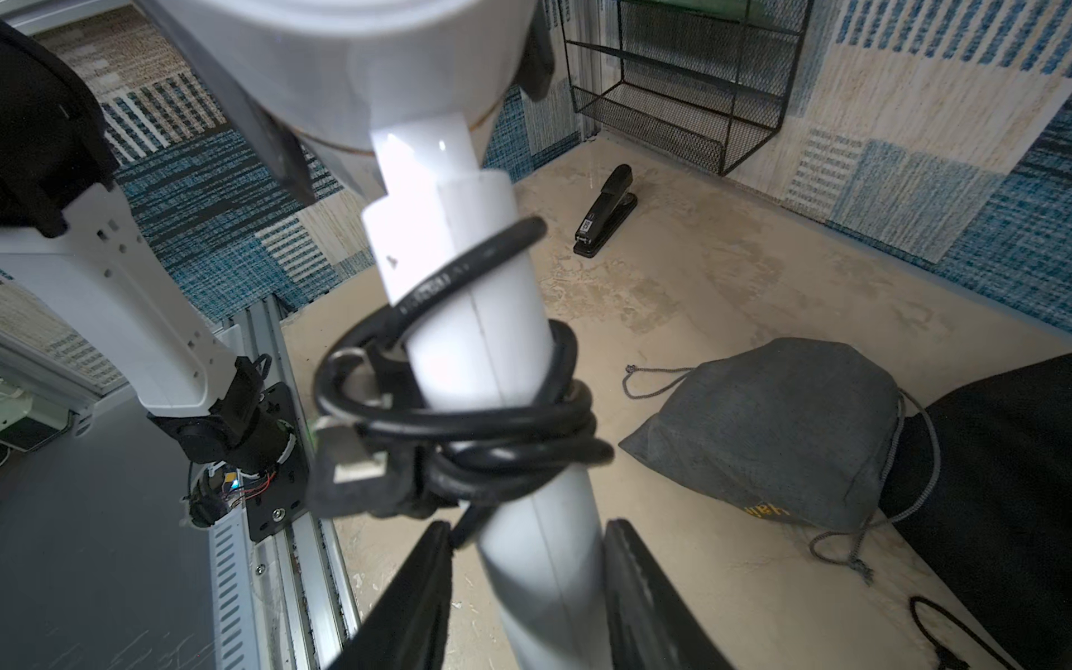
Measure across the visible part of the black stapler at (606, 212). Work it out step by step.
True span ≈ 14.9 cm
Edge pixels: (577, 253), (631, 178)
Span in the image = √((631 − 577)² + (253 − 178)²) = 92 px
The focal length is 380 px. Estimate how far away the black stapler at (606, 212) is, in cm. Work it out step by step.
Distance from the camera = focal length × true span / span in the image = 380 × 14.9 / 92 = 61.5 cm
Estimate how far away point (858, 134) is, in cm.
48.0
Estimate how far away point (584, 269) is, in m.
0.58
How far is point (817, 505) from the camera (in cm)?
27.6
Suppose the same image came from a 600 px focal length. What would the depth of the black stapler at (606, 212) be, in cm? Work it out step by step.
Distance from the camera = focal length × true span / span in the image = 600 × 14.9 / 92 = 97.2 cm
